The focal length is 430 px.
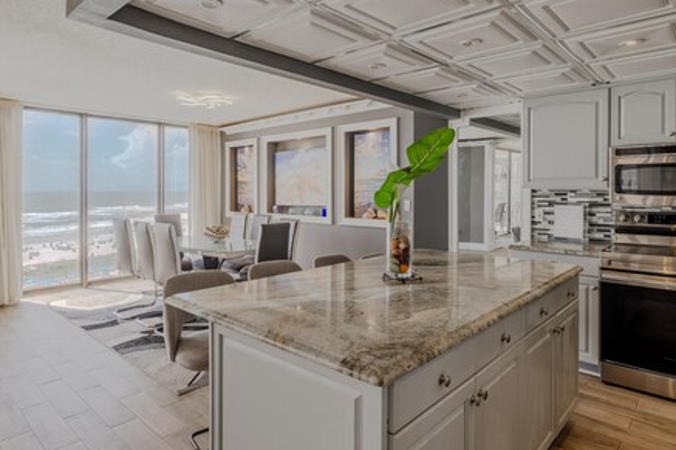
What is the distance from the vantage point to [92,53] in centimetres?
329

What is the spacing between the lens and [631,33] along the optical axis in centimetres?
250

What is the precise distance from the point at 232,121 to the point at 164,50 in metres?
3.48

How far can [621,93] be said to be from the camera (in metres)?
3.54

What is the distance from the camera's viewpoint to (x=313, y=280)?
2.15 meters

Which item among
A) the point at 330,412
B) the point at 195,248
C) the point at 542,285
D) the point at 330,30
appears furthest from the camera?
the point at 195,248

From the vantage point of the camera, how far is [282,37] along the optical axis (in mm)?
2550

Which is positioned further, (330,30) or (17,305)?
(17,305)

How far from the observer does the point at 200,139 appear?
22.4 feet

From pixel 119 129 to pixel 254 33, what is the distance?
4.66m

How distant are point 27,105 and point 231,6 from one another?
4.59 meters

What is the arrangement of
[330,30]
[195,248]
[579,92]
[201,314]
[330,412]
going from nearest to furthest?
[330,412], [201,314], [330,30], [579,92], [195,248]

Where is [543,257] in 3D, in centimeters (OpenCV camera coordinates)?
(164, 25, 357)

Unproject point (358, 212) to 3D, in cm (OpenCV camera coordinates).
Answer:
(24, -17, 535)

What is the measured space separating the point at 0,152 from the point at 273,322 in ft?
16.9

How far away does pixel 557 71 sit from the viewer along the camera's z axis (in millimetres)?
3283

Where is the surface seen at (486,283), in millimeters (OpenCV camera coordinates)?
(694, 270, 2094)

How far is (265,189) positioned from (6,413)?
4233 millimetres

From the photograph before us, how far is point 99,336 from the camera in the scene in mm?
4001

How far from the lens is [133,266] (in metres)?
4.77

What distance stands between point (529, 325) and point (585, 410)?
1394 mm

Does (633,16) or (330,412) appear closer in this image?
(330,412)

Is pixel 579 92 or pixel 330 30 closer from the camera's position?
pixel 330 30
